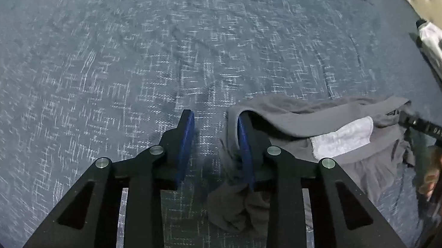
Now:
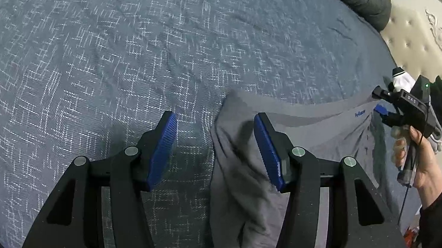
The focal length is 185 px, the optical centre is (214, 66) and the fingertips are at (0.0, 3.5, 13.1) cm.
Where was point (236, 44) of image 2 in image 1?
[233, 14]
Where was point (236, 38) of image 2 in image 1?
[233, 10]
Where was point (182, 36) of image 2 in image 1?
[185, 14]
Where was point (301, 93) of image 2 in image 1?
[303, 45]
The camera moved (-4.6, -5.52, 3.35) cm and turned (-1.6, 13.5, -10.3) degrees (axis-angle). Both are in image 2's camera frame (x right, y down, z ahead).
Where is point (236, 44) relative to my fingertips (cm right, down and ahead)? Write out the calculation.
Match in image 1: (233, 14)
Lens distortion: small
Without the rotation = (233, 14) rotated by (1.6, -13.5, 10.3) degrees = (199, 9)
Disparity in x = 199 - 236 = -37 px
Pixels from centre = 199 - 214 = -15 px
Depth = (focal length * move right - pixels from centre * move ahead) / disparity = (185 * (-4.6) - (-15) * 3.35) / (-37) = (-851 - (-50.25)) / (-37) = -800.75 / (-37) = 21.6 cm
Right of the camera = (x - centre x) * depth / focal length = (236 - 214) * 21.6 / 185 = 2.6 cm
Down from the camera = (y - centre y) * depth / focal length = (44 - 66) * 21.6 / 185 = -2.6 cm
From the fingertips = (right, down, depth) - fingertips = (2.6, -2.6, 21.6) - (0.0, 3.5, 13.1) = (2.6, -6.1, 8.5) cm
Between the fingers? no
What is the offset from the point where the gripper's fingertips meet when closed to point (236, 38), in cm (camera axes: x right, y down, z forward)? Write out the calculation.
Match in image 1: (233, 10)
Lens distortion: small
Without the rotation = (233, 10) rotated by (1.6, -13.5, 10.3) degrees = (200, 5)
Disparity in x = 200 - 236 = -36 px
Pixels from centre = 200 - 214 = -14 px
Depth = (focal length * move right - pixels from centre * move ahead) / disparity = (185 * (-4.6) - (-14) * 3.35) / (-36) = (-851 - (-46.9)) / (-36) = -804.1 / (-36) = 22.3 cm
Right of the camera = (x - centre x) * depth / focal length = (236 - 214) * 22.3 / 185 = 2.7 cm
Down from the camera = (y - centre y) * depth / focal length = (38 - 66) * 22.3 / 185 = -3.4 cm
From the fingertips = (right, down, depth) - fingertips = (2.7, -3.4, 22.3) - (0.0, 3.5, 13.1) = (2.7, -6.9, 9.2) cm
Between the fingers? no
